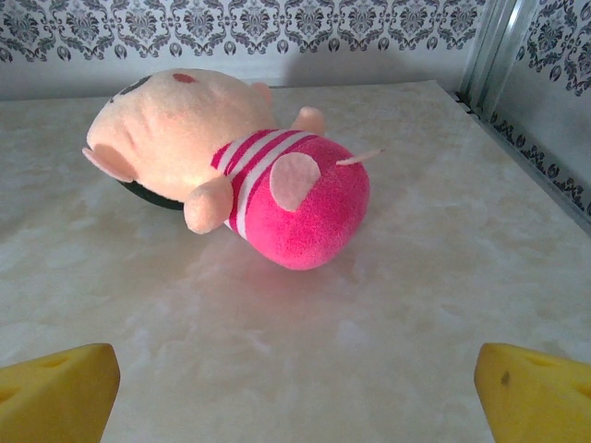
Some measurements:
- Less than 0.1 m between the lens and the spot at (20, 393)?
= yep
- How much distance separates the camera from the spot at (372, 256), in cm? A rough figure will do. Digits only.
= 24
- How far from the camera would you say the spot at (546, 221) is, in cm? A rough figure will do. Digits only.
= 27
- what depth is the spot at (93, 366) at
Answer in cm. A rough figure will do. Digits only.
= 8
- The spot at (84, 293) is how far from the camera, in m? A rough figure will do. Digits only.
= 0.22
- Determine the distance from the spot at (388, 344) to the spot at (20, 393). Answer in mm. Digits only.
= 167
